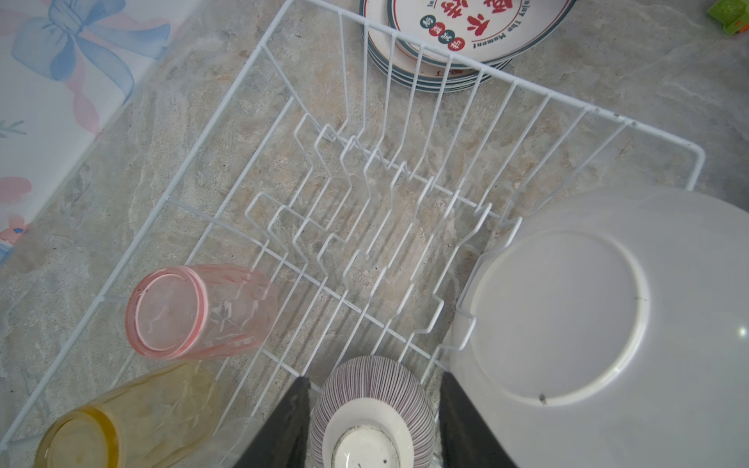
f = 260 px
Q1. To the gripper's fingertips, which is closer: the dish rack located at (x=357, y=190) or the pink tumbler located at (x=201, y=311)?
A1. pink tumbler

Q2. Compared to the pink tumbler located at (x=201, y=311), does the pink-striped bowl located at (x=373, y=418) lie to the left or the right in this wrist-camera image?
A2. right

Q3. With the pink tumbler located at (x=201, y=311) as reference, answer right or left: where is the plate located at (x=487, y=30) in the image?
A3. right

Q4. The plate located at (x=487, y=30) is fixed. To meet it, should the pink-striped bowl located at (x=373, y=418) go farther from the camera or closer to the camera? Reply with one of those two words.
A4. farther

